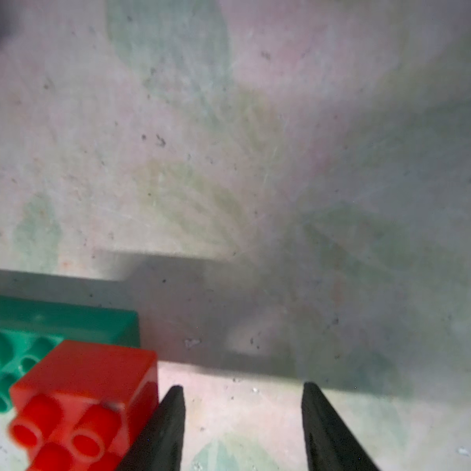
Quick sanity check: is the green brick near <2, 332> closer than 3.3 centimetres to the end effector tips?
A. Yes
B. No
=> B
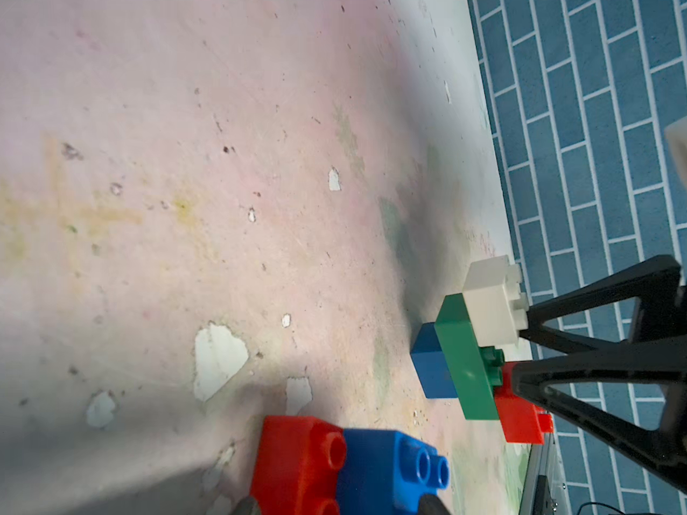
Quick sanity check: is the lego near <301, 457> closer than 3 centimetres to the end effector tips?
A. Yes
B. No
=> A
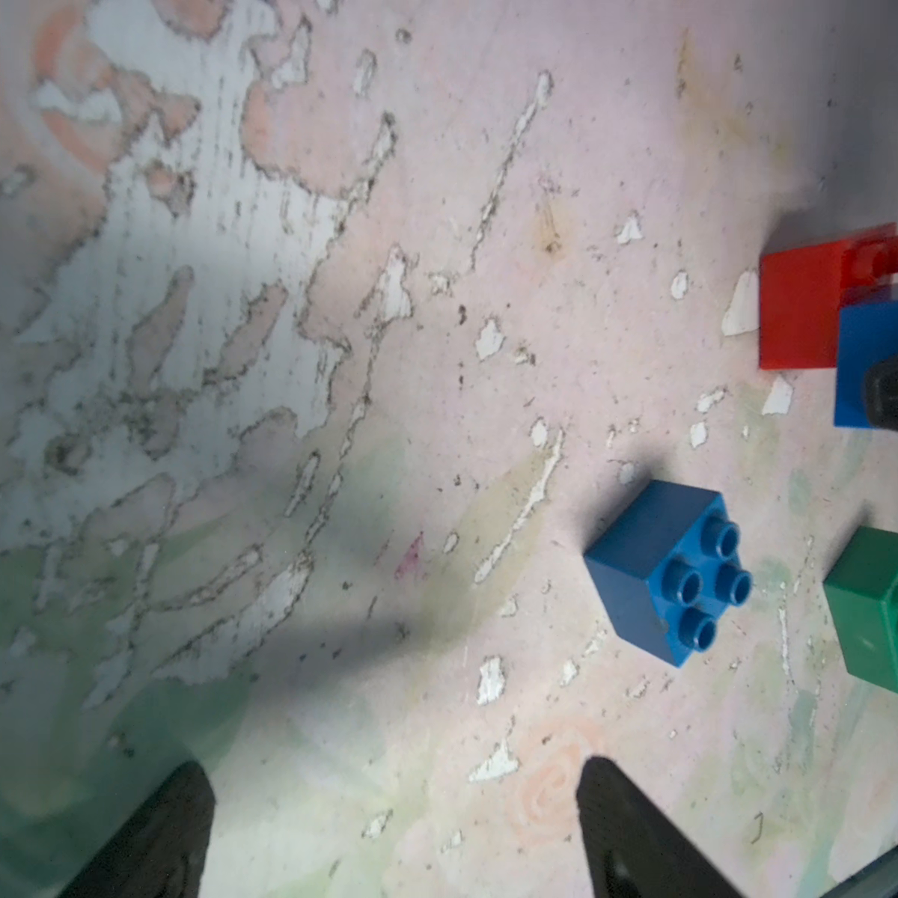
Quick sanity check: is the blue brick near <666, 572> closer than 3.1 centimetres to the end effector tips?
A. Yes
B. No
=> B
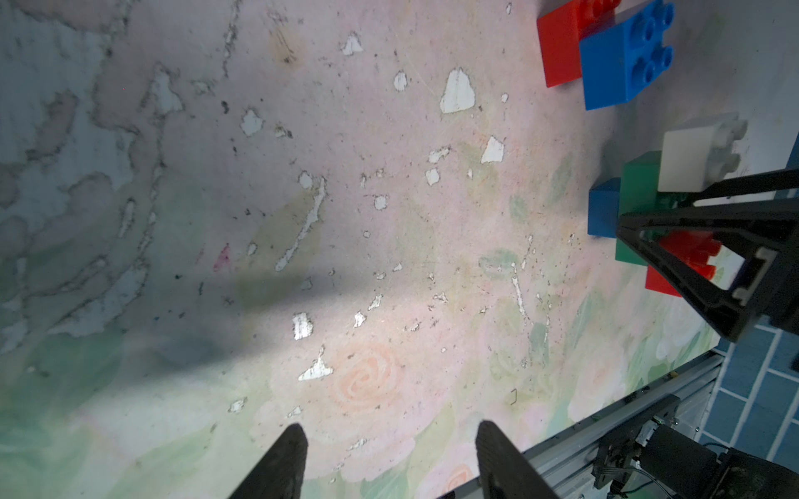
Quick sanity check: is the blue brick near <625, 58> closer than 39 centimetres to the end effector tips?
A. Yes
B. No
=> A
